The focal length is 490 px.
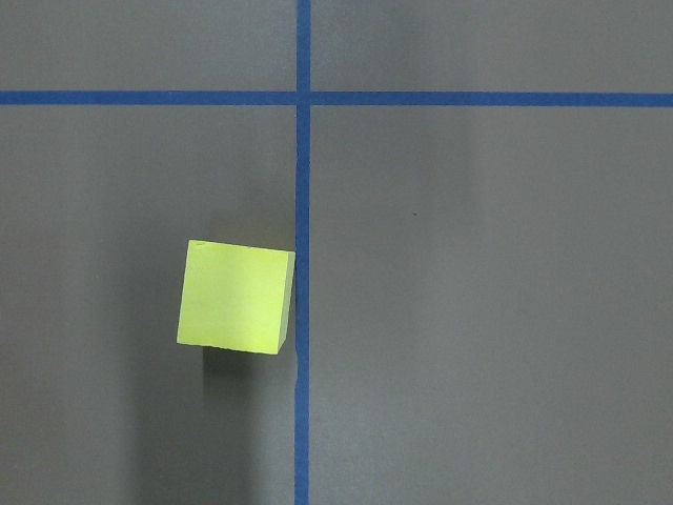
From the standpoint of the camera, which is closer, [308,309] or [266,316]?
[266,316]

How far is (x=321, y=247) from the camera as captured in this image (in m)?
0.35

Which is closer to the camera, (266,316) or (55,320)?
(266,316)

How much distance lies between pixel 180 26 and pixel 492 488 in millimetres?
404

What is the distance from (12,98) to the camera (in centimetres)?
34.8

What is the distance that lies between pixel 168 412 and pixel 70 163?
193mm

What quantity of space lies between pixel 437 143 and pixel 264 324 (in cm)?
18.0

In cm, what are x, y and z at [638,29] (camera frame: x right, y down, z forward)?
(22.2, -16.2, 35.4)

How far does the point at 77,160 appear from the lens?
1.144ft

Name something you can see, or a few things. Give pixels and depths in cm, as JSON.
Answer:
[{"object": "yellow block", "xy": [233, 296], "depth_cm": 28.9}]

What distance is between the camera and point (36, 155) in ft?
1.14

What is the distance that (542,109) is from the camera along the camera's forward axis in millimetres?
353

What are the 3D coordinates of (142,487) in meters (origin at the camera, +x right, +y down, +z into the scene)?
(-0.140, 0.171, 0.349)

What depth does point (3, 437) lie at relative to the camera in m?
0.35

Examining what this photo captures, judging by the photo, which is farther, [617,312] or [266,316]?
[617,312]

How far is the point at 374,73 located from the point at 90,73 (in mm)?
205

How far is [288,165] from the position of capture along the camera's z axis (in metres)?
0.35

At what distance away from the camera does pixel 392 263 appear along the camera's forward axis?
0.35 metres
